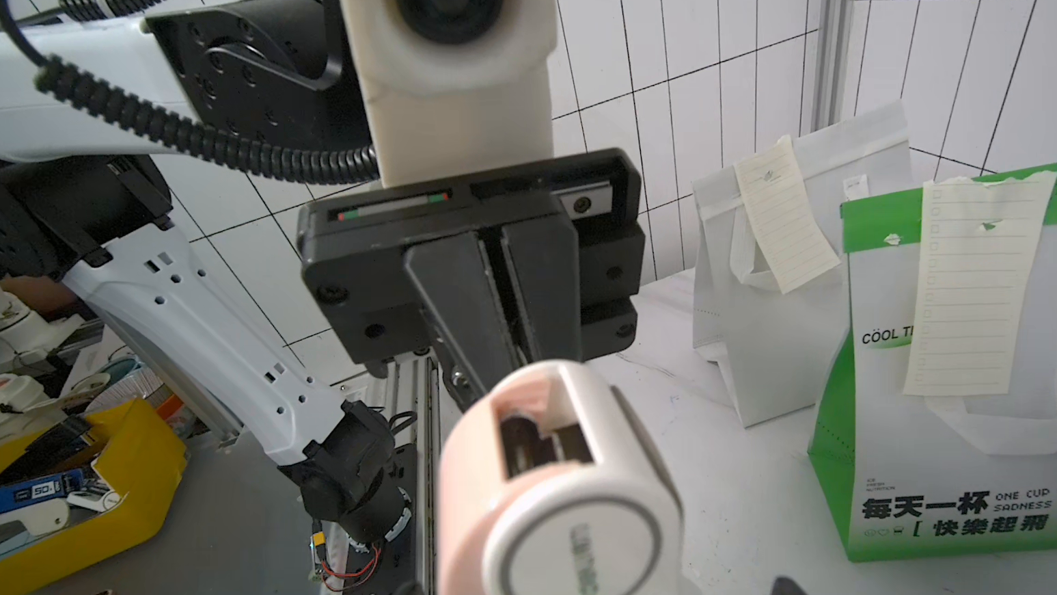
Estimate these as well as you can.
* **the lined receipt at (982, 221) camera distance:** 28.7 centimetres.
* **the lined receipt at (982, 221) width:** 6.7 centimetres.
